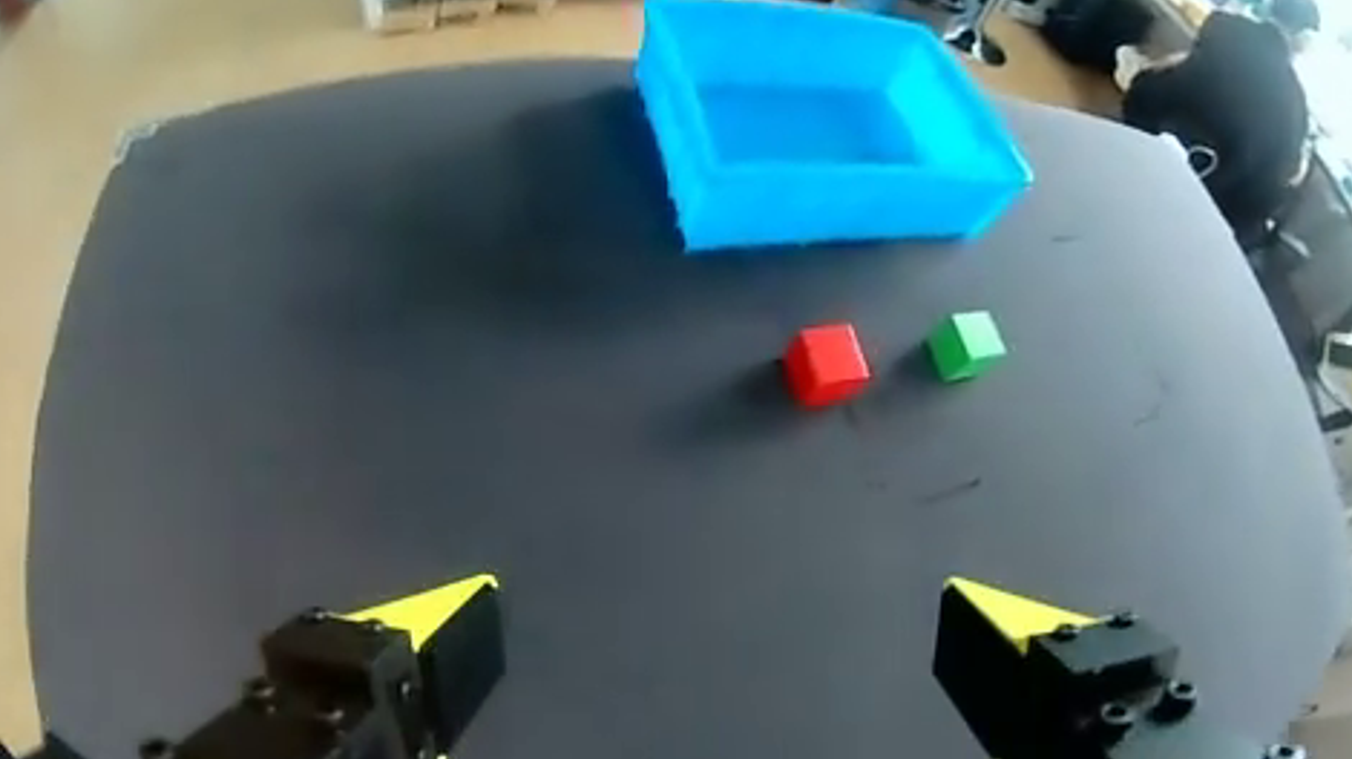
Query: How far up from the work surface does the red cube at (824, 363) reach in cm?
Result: approx. 3.1 cm
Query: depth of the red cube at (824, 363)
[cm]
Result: approx. 28.9 cm
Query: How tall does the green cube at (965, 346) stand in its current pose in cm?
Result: approx. 3.0 cm
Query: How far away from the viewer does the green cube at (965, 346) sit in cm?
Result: approx. 31.7 cm
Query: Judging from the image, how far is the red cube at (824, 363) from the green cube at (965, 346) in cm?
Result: approx. 9.1 cm
